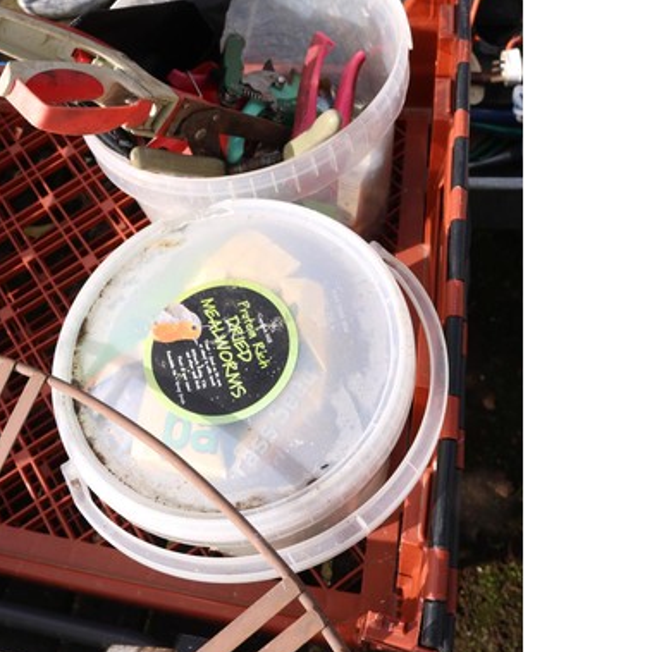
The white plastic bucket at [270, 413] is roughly 24.8cm across.
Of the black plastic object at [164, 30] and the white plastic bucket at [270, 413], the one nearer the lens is the white plastic bucket.
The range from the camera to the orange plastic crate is 106.2cm.
